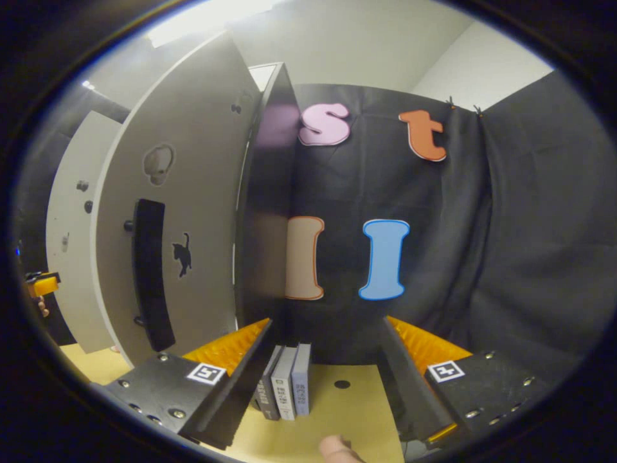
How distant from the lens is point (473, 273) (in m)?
0.614

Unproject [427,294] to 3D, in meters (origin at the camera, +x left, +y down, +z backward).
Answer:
(-0.442, 0.267, -0.643)

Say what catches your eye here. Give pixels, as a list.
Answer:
- wooden floor (351, 411)

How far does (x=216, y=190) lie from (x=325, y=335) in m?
0.700

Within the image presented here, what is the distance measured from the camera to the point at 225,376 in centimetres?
6.4

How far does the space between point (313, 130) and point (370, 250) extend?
0.528 metres

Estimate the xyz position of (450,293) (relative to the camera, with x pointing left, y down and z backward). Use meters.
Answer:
(-0.554, 0.278, -0.638)

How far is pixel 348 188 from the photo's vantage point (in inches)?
26.24

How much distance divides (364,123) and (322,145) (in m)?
0.192

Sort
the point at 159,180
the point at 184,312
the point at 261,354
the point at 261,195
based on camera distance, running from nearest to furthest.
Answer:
the point at 261,354, the point at 159,180, the point at 184,312, the point at 261,195

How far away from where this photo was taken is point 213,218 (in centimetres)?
29.1

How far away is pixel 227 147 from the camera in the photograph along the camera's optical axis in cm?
29.8

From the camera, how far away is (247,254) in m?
0.370

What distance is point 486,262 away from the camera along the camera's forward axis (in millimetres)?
583

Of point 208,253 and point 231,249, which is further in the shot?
point 231,249

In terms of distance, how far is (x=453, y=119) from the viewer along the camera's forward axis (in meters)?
0.600

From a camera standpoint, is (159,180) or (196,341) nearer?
(159,180)

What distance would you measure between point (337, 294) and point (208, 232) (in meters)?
0.542
